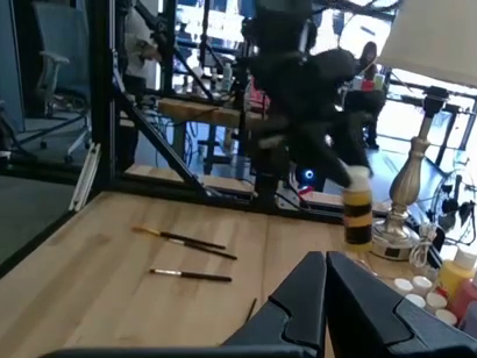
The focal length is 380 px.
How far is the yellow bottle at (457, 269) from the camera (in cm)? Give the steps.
Physical span: about 7.2 cm
Edge pixels: (437, 291), (474, 252)
Apparent span = sqrt((474 - 437)^2 + (291 - 252)^2) = 54 px
Distance from the camera = focal length * physical span / apparent span = 380 * 7.2 / 54 = 50.7 cm
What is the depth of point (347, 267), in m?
0.09
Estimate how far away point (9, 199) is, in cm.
229.8
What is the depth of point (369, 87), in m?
0.46
